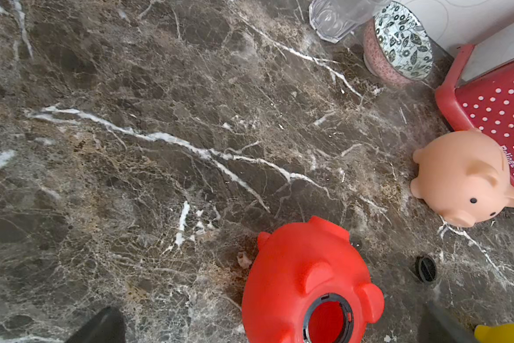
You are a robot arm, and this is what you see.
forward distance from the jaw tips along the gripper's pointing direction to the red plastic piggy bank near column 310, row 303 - 9 cm
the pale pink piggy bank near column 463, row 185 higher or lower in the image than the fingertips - higher
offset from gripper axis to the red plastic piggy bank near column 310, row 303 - right: 3 cm and down: 10 cm
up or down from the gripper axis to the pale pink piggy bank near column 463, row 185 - down
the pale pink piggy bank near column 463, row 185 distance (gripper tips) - 36 cm
